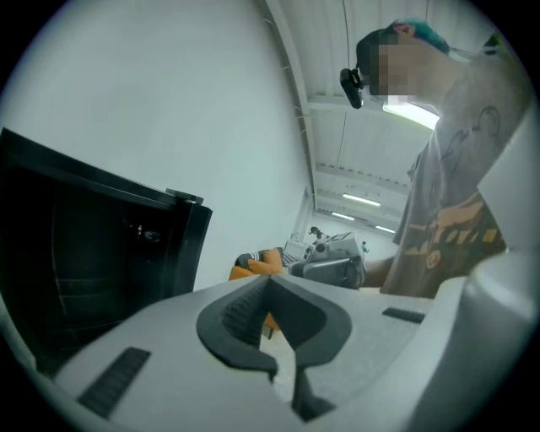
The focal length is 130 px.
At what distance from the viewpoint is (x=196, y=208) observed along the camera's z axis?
0.24m

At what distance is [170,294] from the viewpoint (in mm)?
223

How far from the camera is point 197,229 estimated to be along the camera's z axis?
0.808 feet

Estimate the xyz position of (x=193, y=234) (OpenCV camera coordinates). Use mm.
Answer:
(-159, 43, 241)

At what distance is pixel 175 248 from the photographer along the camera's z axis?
227 mm

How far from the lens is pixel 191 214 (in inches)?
9.08

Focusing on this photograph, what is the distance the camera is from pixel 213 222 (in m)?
0.85

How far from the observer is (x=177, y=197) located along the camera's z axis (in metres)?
0.21

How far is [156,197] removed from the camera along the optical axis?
0.574 ft

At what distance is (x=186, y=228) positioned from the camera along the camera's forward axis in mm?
229
